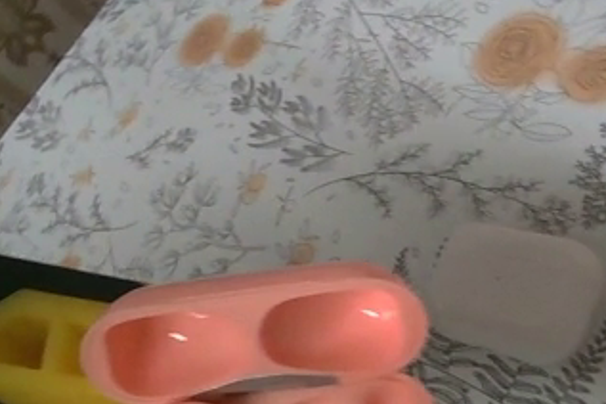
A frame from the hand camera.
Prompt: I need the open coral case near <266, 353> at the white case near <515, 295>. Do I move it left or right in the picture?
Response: right

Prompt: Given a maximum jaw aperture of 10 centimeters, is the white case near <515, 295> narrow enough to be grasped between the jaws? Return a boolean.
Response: true

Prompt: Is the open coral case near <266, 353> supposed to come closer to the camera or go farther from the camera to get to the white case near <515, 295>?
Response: farther

